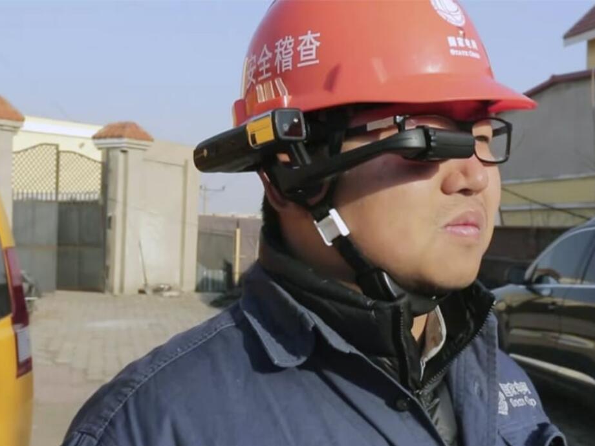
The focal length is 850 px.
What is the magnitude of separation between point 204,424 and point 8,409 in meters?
2.03

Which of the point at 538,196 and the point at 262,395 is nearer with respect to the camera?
the point at 262,395

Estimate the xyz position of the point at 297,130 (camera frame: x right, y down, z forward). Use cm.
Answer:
(0, -17, 152)

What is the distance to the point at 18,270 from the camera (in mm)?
3650

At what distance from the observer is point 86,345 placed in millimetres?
10193

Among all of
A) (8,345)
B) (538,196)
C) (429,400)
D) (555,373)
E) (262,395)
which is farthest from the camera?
(538,196)

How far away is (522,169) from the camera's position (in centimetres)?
1878

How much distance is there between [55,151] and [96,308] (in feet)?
11.6

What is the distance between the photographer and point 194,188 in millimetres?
16569

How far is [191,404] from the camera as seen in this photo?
1.36 meters

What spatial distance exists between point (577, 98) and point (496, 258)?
477cm

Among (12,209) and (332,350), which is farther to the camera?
(12,209)

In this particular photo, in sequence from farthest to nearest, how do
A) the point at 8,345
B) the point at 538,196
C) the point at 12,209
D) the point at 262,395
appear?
the point at 538,196 > the point at 12,209 > the point at 8,345 > the point at 262,395

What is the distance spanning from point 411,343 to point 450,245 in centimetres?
19

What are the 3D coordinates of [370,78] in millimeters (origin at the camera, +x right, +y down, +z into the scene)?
(138, -271, 1585)

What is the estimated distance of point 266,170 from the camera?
1.62m

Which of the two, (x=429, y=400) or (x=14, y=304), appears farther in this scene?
(x=14, y=304)

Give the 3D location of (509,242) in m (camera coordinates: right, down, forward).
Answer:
(3.70, 0.34, 14.66)

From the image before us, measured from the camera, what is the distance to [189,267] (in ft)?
53.2

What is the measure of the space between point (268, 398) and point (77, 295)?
1429 centimetres

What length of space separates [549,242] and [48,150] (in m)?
8.91

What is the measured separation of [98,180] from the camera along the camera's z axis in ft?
52.1

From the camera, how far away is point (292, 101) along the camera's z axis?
5.32 ft
